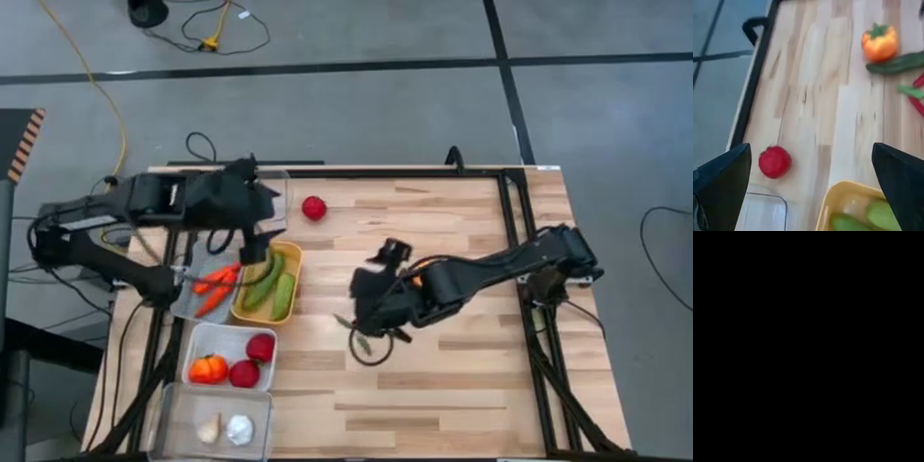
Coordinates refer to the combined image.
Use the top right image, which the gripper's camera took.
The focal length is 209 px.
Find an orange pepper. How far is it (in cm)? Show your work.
Location: (880, 41)
Edge pixels: (880, 24), (880, 62)
Apparent size = 62 − 24 = 38 px
Actual size ≈ 8.0 cm
Depth = focal length × actual size / apparent size = 209 × 8.0 / 38 = 44.0 cm
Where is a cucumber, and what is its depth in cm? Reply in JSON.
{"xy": [903, 61], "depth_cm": 43.1}
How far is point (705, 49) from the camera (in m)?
2.219
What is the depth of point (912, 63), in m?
0.422
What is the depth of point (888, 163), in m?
0.091
